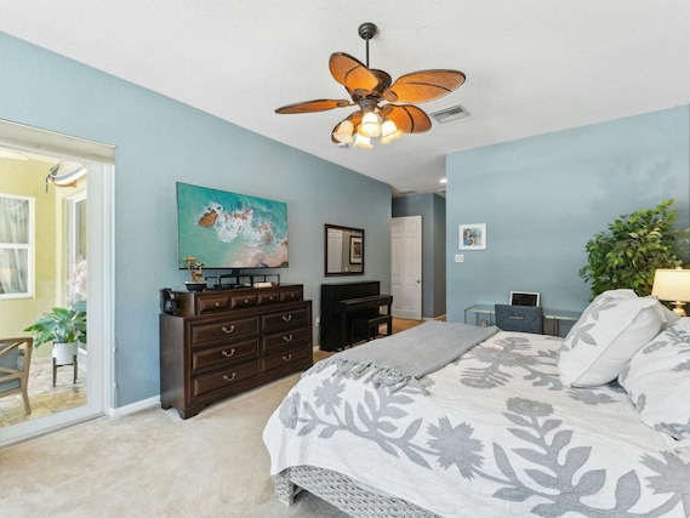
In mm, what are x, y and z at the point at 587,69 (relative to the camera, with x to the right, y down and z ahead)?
(1800, -1410, 2657)

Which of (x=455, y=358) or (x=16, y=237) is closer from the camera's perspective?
(x=455, y=358)

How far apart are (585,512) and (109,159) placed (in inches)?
132

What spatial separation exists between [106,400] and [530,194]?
471cm

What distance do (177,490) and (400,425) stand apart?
133 cm

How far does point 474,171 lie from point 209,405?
157 inches

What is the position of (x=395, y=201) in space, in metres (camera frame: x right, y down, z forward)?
(1.10, -1.25, 7.63)

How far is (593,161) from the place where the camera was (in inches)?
148

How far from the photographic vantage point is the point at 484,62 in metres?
2.53

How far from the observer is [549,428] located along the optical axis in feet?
3.97

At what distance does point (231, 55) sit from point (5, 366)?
2.62m

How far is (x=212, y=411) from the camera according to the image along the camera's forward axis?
2.75 meters

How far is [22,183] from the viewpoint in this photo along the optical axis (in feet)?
7.54

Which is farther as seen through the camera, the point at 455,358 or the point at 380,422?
the point at 455,358

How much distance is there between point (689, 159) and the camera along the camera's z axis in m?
3.33

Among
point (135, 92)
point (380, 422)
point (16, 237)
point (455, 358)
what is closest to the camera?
point (380, 422)

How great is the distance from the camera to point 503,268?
14.1 ft

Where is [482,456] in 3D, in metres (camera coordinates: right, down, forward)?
(0.47, 0.68, 1.20)

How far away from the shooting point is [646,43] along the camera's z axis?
2343 mm

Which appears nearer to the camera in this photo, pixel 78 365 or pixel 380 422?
pixel 380 422

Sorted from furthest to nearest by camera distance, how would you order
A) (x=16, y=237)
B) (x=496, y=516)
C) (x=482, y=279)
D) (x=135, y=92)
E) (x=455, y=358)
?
(x=482, y=279), (x=135, y=92), (x=16, y=237), (x=455, y=358), (x=496, y=516)

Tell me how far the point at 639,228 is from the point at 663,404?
8.27 feet

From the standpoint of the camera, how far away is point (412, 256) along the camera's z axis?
23.9 feet
